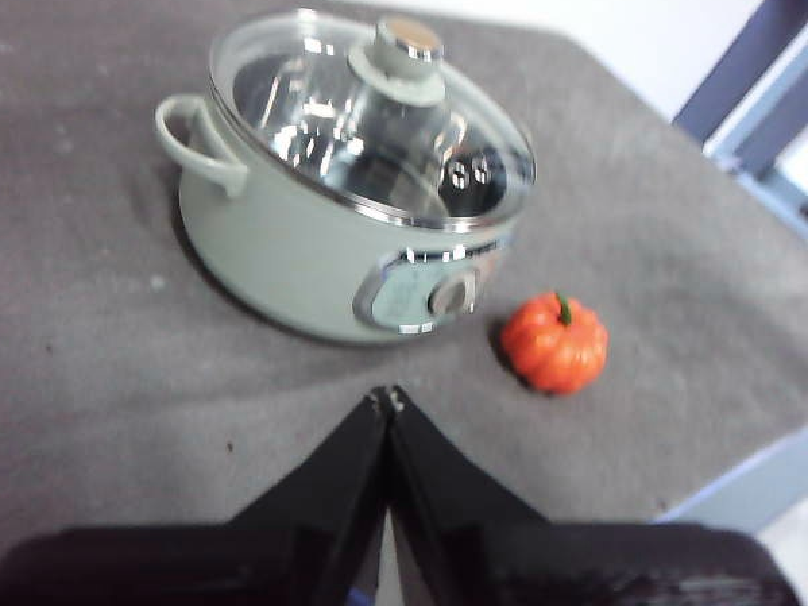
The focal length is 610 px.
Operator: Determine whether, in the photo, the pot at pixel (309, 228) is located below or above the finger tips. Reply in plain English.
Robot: In the photo, the pot at pixel (309, 228) is above the finger tips.
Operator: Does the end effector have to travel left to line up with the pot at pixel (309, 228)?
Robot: Yes.
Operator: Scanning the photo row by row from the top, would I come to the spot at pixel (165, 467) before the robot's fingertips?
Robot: No.
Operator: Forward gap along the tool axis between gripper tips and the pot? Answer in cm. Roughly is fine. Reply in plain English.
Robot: 23 centimetres or so.
